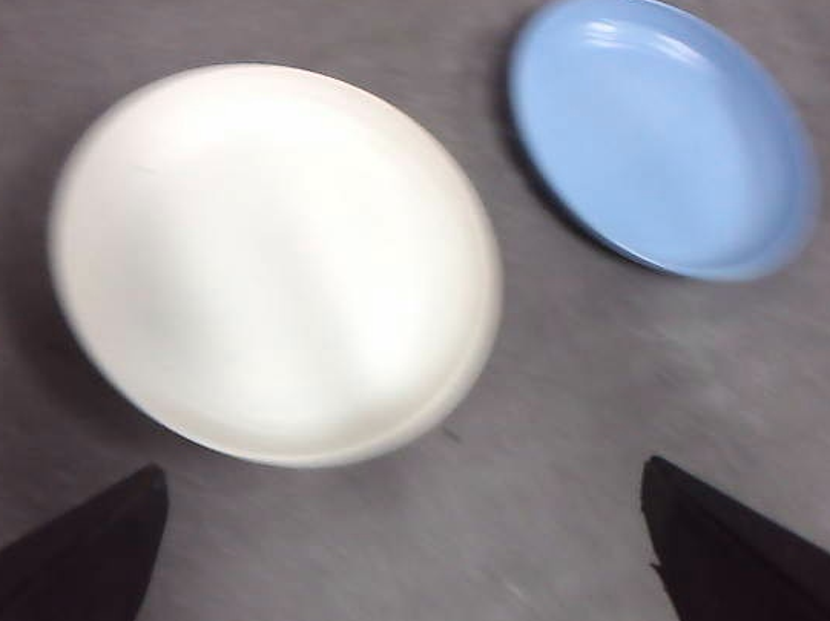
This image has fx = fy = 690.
In the frame, is the blue plate @ column 660, row 132 right or left of the jaws?
a. left
b. right
b
In this wrist photo, which way must the white plate @ column 275, row 255 be shifted sideways to sit at the horizontal centre?
a. right
b. left
a
Using the white plate @ column 275, row 255 as the origin, is the blue plate @ column 660, row 132 up or down along the image's vertical axis?
a. up
b. down
a
